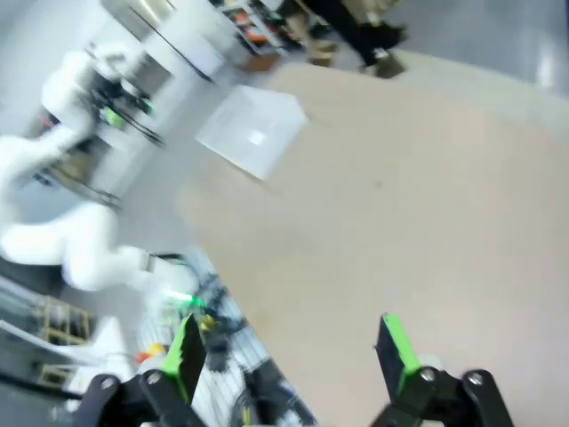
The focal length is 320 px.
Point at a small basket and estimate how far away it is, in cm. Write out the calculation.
Pixel: (253, 132)
Endpoints: (228, 160), (277, 92)
Span in the image = sqrt((277 - 228)^2 + (160 - 92)^2) = 84 px
Physical span: about 23.0 cm
Distance = focal length * physical span / span in the image = 320 * 23.0 / 84 = 87.6 cm
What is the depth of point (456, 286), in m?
0.407
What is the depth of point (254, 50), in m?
3.230
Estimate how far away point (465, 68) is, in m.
1.568
